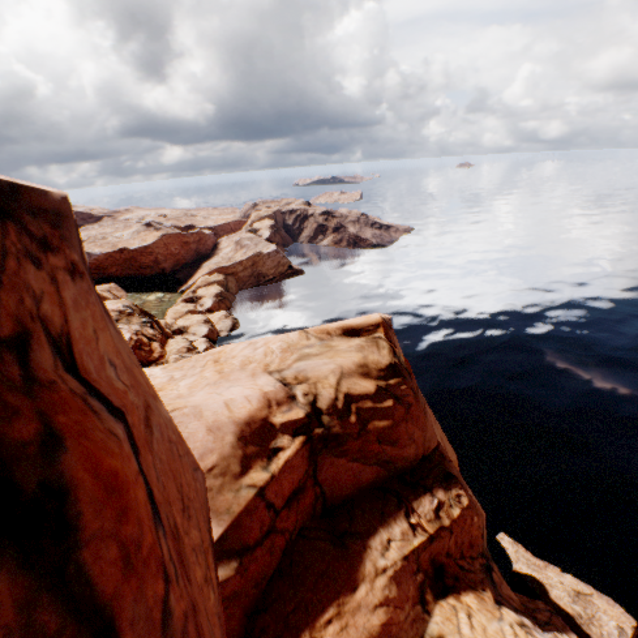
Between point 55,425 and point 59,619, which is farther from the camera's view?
point 55,425

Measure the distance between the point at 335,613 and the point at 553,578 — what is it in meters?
22.7

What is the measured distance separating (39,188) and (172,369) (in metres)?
15.8

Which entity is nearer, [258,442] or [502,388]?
[258,442]

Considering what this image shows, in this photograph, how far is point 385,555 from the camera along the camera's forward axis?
1374 cm

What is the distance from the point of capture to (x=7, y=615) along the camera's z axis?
1852 mm

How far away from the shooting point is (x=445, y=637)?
12.4m

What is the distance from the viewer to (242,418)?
1460cm

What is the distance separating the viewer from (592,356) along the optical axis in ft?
175

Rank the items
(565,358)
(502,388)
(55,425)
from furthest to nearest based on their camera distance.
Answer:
(565,358) → (502,388) → (55,425)

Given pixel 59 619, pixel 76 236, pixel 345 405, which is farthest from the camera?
pixel 345 405

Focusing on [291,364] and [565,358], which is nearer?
[291,364]

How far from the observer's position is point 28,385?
2.94 meters

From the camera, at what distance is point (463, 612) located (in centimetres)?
1322

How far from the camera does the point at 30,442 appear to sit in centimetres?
247

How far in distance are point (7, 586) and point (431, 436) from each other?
19.0 m

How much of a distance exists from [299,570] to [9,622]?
12.5 meters

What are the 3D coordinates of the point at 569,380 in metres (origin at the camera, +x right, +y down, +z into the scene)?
(30.39, 7.59, 48.90)

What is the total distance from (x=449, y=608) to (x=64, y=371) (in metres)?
14.9

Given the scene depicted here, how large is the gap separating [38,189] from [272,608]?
11815 mm

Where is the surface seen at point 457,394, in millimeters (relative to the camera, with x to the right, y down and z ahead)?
(16439, 9135, 48289)

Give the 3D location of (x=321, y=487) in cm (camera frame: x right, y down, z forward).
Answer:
(12, 623, 1498)

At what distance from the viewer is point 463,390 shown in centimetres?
4889
